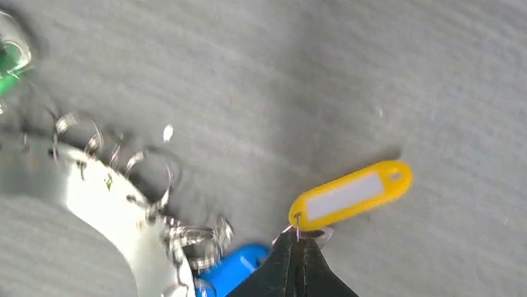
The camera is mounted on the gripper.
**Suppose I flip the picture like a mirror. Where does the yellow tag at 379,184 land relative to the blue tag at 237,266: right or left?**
left

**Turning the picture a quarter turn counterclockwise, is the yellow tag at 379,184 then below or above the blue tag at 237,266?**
above

